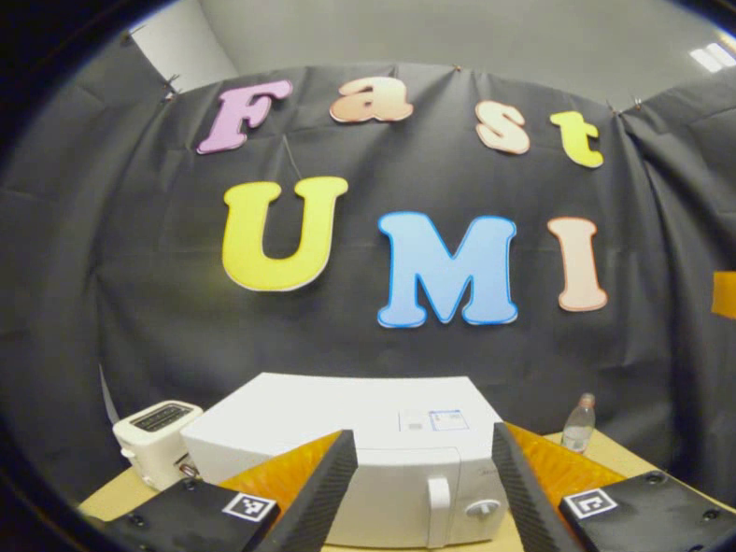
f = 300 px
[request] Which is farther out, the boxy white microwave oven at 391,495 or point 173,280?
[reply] point 173,280
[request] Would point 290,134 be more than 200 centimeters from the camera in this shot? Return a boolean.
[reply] False
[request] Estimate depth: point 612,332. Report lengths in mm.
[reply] 627
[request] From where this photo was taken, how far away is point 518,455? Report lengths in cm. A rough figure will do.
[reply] 9
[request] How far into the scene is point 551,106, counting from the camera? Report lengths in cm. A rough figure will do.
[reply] 77
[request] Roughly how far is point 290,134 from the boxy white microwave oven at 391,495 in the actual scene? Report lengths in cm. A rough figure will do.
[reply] 97
